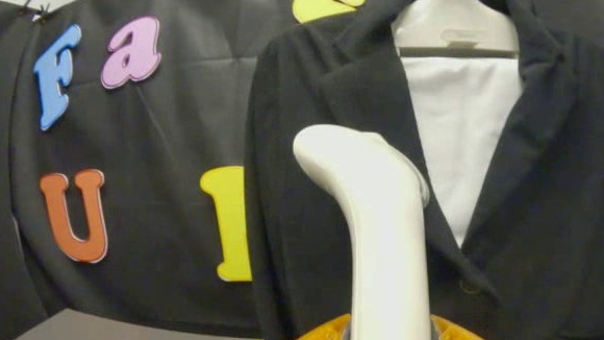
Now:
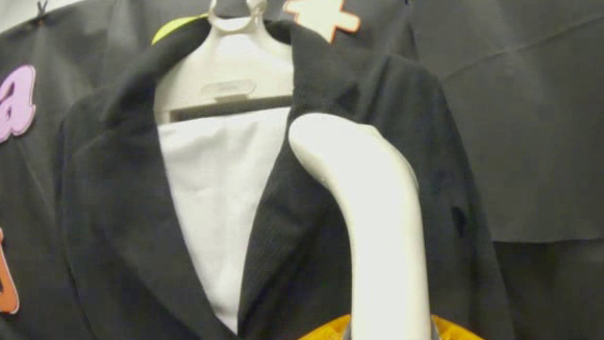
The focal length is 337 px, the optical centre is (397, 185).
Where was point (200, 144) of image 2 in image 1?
[444, 77]
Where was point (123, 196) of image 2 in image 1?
[375, 110]
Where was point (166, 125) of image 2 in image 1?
[408, 59]
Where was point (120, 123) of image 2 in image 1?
[368, 53]
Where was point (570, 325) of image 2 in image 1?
out of view
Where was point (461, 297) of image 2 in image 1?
out of view
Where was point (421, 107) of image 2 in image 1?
out of view
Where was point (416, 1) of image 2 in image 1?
out of view
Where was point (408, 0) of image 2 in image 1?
out of view
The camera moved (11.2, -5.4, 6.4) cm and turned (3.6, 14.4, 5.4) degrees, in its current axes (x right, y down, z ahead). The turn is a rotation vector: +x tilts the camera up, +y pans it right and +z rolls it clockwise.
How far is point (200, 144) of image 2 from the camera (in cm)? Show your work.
Same point in image 1: (444, 77)
Lens distortion: too large to triangulate
Depth by eye: about 22.6 cm
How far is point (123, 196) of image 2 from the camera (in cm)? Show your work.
Same point in image 1: (375, 110)
Lens distortion: too large to triangulate
Depth by eye: about 18.1 cm
